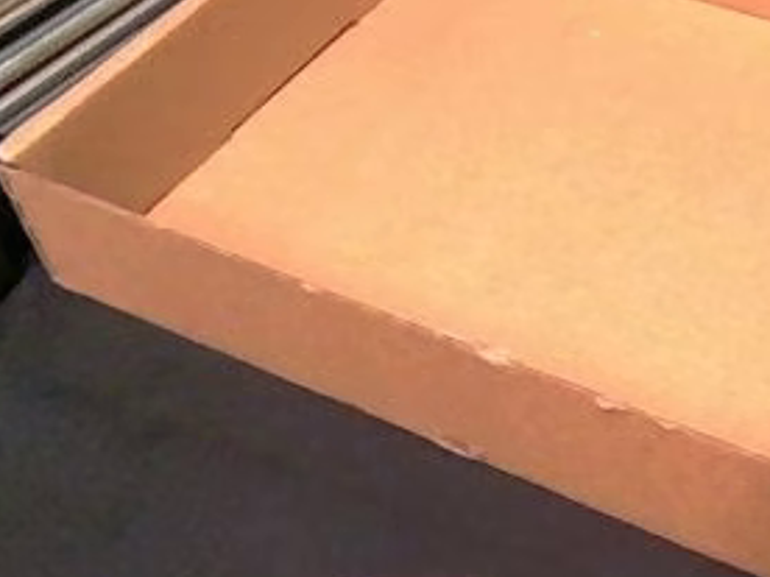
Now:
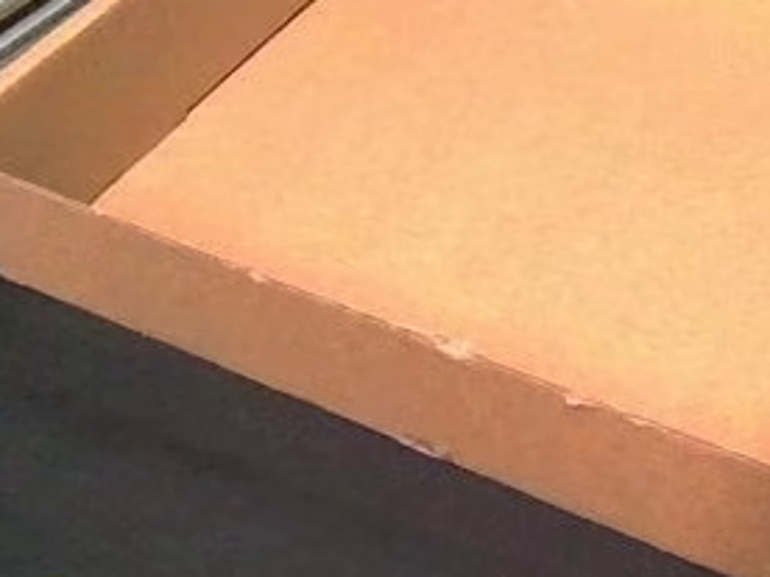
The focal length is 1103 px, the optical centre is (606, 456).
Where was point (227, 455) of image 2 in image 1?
[272, 454]
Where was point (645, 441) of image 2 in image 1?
[669, 442]
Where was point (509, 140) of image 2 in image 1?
[536, 161]
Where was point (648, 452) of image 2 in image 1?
[672, 452]
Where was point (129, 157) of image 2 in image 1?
[177, 173]
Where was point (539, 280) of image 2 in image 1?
[566, 293]
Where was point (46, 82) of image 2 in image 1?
[104, 102]
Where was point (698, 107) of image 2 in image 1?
[716, 131]
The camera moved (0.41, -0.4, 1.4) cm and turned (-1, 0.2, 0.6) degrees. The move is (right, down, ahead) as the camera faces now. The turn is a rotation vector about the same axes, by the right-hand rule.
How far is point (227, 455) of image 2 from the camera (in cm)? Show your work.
In image 1: (272, 454)
Lens distortion: small
With the camera's turn undone = (272, 454) rotated by (1, -0.2, -0.6) degrees = (268, 438)
Disparity in x = 268 - 227 = 41 px
Pixels from centre = 268 - 606 = -338 px
Depth = (focal length * move right - pixels from centre * move ahead) / disparity = (1103 * 0.41 - (-338) * 1.4) / 41 = (452.23 - (-473.2)) / 41 = 925.43 / 41 = 22.6 cm
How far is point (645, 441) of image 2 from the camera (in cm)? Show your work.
In image 1: (669, 442)
Lens distortion: small
With the camera's turn undone = (669, 442) rotated by (1, -0.2, -0.6) degrees = (665, 422)
Disparity in x = 665 - 645 = 20 px
Pixels from centre = 665 - 606 = 59 px
Depth = (focal length * move right - pixels from centre * move ahead) / disparity = (1103 * 0.41 - 59 * 1.4) / 20 = (452.23 - 82.6) / 20 = 369.63 / 20 = 18.5 cm
